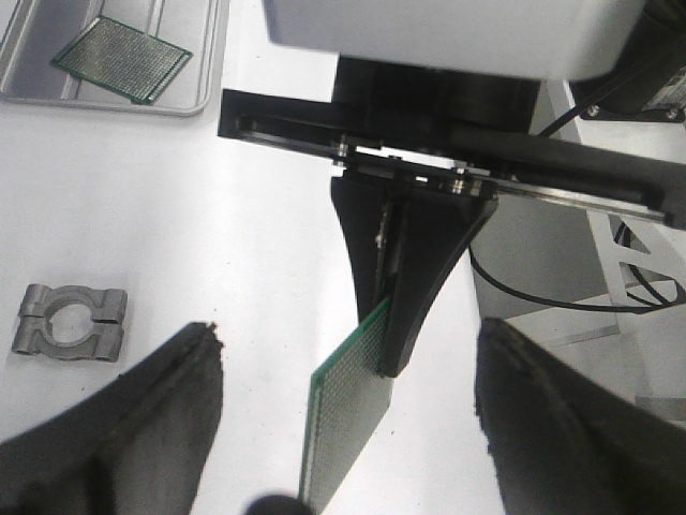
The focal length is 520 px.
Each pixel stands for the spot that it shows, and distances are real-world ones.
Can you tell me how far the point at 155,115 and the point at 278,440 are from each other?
0.238 metres

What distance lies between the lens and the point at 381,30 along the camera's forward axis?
0.099m

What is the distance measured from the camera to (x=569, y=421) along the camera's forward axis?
8.2 cm

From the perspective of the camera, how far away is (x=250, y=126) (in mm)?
201

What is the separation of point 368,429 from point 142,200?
0.730ft

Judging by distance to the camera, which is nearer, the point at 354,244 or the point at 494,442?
the point at 494,442

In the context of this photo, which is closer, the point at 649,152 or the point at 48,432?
the point at 48,432

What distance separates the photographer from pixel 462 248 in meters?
0.169

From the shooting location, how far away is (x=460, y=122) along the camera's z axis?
15.4 centimetres

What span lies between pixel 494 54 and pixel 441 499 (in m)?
0.255

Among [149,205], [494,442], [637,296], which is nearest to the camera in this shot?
[494,442]

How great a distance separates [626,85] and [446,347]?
0.258 metres

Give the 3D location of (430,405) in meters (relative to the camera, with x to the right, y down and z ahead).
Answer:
(0.050, 0.099, 0.305)

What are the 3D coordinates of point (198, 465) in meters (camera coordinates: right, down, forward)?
(-0.027, 0.044, 0.100)

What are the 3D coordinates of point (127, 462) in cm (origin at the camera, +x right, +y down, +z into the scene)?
(-3.0, 3.2, 7.4)

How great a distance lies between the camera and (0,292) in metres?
0.302

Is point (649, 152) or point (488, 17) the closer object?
point (488, 17)

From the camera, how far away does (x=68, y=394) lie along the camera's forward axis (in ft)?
0.924

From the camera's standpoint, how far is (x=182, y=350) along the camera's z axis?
0.316ft

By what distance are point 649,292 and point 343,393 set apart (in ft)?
1.560

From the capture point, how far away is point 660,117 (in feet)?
1.447

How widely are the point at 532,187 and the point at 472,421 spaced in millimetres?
185

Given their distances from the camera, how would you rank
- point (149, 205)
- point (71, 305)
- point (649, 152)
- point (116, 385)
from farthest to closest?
point (649, 152) > point (149, 205) > point (71, 305) > point (116, 385)
